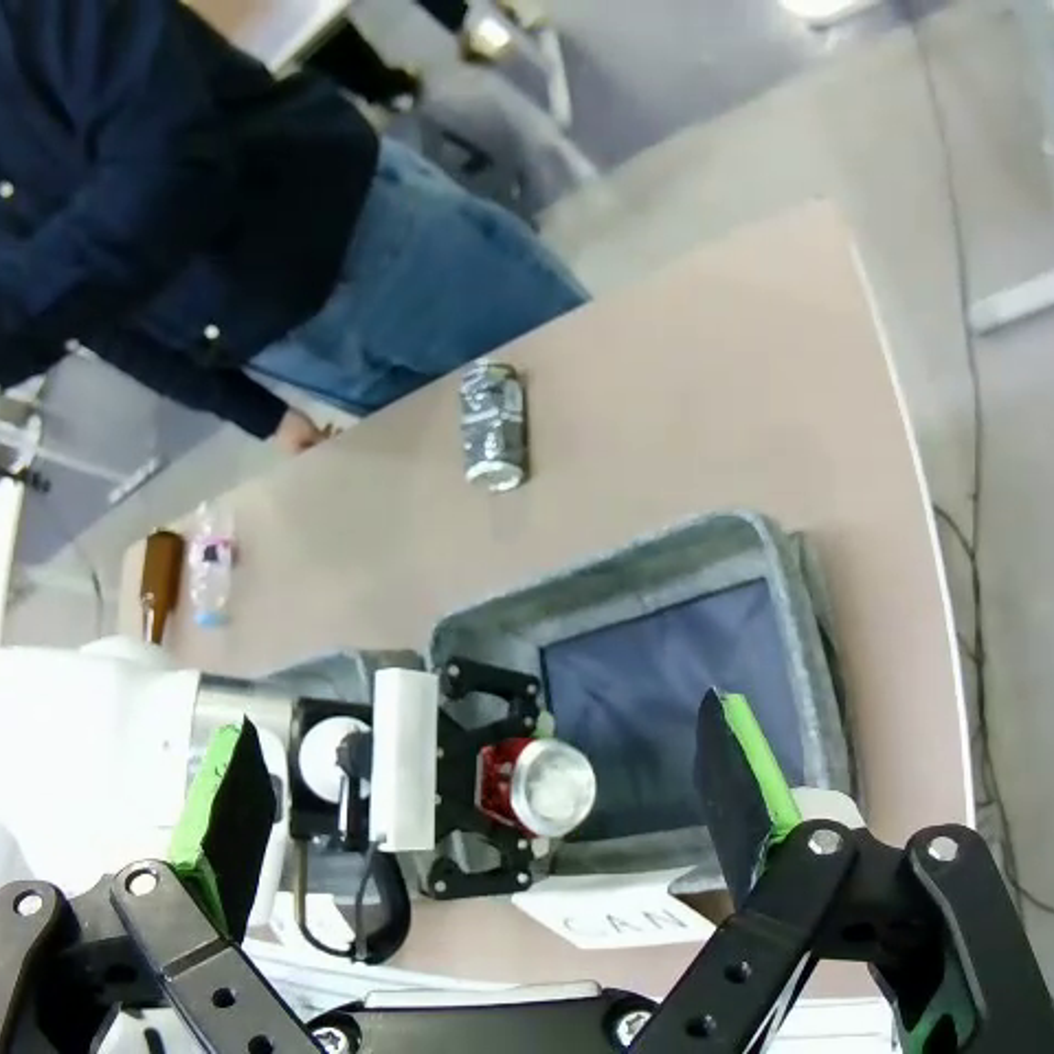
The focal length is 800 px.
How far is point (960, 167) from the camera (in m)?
1.26
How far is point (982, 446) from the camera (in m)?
1.16
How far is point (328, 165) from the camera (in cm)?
76.0
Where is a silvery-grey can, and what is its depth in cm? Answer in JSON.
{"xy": [492, 394], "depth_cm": 73.1}
